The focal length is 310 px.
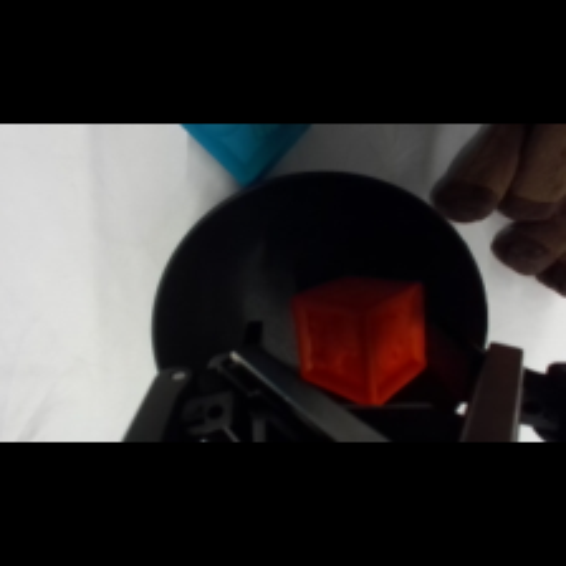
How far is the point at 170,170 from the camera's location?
195mm

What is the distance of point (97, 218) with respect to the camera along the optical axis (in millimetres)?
202

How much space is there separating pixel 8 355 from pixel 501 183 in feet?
1.150

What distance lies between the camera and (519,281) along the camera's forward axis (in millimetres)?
217

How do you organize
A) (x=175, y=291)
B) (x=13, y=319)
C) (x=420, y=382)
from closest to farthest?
(x=175, y=291) → (x=420, y=382) → (x=13, y=319)

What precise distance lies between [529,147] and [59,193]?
0.286 meters

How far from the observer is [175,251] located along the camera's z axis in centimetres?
15.4

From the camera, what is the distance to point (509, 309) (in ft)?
0.728

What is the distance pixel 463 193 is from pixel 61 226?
10.14 inches

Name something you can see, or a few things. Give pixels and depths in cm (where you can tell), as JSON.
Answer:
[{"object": "red cube", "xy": [360, 339]}, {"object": "black bowl", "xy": [216, 271], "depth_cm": 19.0}]

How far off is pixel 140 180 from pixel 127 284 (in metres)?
0.071

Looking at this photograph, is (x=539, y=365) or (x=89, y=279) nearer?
(x=89, y=279)

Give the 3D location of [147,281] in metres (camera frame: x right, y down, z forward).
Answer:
(-0.095, -0.004, 0.212)

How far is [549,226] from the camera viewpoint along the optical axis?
18.9cm

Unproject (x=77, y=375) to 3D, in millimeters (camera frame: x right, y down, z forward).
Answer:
(-154, 66, 228)

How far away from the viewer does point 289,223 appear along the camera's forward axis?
0.196m

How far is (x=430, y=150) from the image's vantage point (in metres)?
0.195

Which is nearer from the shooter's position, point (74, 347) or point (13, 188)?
point (13, 188)
